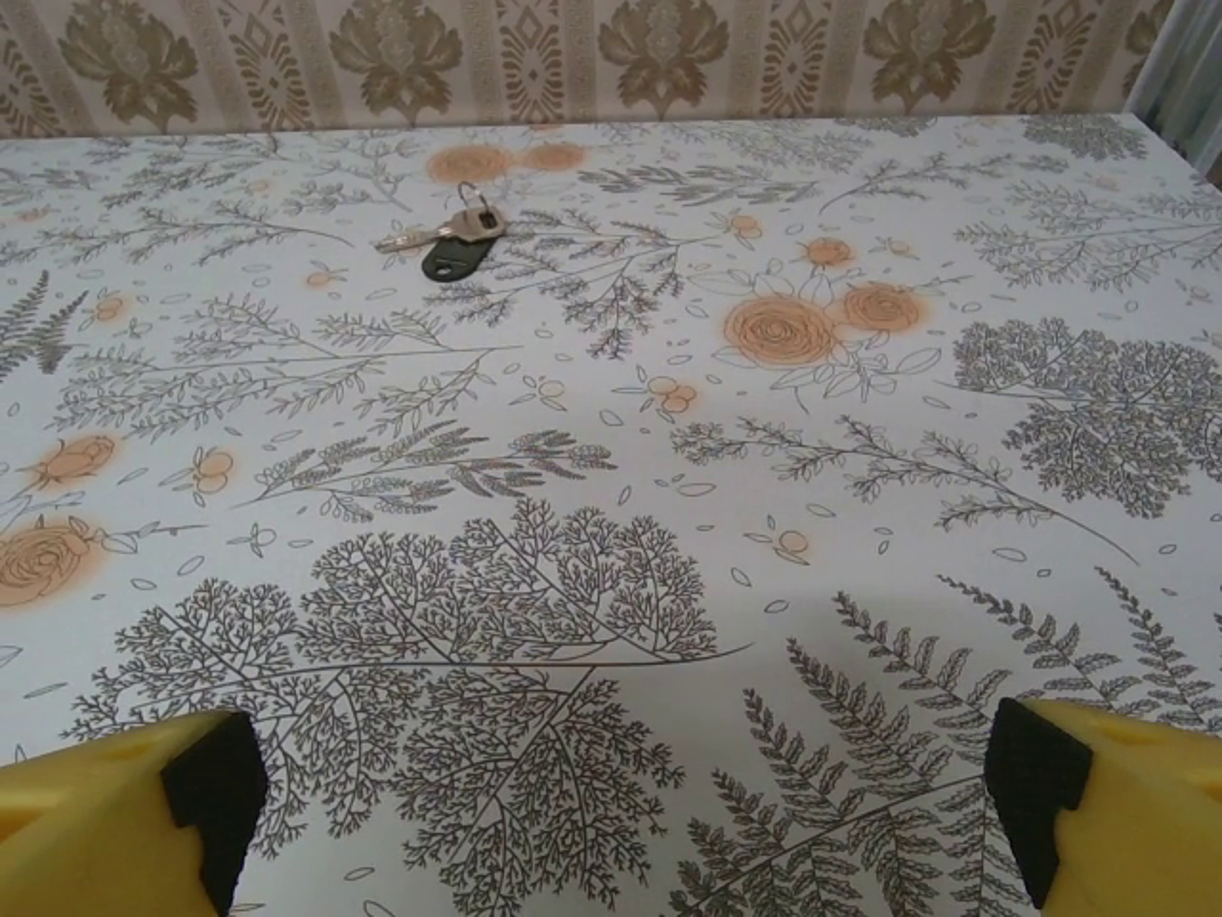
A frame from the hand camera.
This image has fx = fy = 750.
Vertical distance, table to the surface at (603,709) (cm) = 0
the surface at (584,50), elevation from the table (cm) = 2
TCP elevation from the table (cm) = 8
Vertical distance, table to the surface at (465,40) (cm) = 3
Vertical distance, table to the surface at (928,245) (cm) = 0
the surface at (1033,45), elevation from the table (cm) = 2
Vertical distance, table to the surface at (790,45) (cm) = 2
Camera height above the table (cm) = 17
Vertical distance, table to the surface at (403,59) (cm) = 2
